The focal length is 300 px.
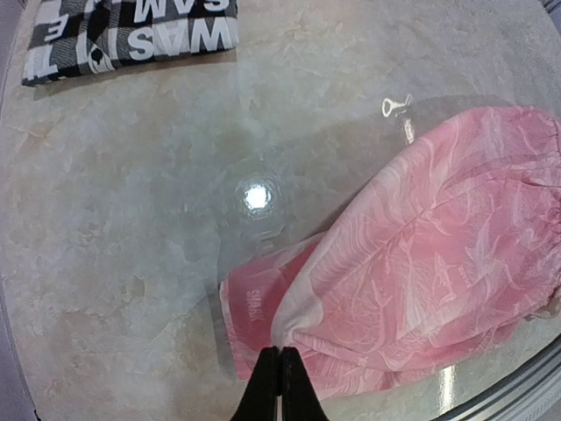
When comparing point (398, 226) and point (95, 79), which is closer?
point (398, 226)

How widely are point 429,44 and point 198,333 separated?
44.5cm

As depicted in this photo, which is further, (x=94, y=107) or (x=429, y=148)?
(x=94, y=107)

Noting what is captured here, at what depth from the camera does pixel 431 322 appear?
22.6 cm

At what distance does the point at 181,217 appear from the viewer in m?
0.262

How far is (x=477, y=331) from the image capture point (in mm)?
237

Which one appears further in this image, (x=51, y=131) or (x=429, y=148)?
(x=51, y=131)

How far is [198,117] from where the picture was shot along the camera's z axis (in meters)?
0.276

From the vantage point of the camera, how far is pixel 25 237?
0.774 feet

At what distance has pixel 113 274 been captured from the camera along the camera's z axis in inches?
9.68

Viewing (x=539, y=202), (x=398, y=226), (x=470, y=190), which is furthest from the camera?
(x=539, y=202)

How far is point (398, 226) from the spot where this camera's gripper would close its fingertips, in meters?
0.162

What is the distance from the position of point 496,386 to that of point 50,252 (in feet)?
1.860

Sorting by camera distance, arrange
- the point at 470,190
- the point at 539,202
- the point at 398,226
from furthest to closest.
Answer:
the point at 539,202
the point at 470,190
the point at 398,226

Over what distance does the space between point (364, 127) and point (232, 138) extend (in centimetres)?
13.6

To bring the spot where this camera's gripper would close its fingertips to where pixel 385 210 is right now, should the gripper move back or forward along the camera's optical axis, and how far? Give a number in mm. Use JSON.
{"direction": "forward", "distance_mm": 114}

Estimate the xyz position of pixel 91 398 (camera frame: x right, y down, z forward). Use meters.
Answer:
(-0.194, 0.199, 0.223)

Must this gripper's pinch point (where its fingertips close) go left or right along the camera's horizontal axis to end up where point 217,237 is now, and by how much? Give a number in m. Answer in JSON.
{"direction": "left", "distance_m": 0.055}

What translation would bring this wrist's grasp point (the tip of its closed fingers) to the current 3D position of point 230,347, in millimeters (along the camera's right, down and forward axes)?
(-44, 77, 158)

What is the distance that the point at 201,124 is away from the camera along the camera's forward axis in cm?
27.6

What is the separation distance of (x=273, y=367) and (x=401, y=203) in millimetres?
176

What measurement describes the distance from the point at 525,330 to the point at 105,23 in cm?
64.3

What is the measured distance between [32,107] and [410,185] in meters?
0.403

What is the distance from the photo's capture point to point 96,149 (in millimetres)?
259

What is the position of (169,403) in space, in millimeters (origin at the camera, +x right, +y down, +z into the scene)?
(-106, 193, 235)

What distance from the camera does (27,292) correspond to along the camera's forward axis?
228 mm

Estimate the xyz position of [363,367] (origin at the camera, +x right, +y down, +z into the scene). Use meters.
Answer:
(0.071, 0.136, 0.219)
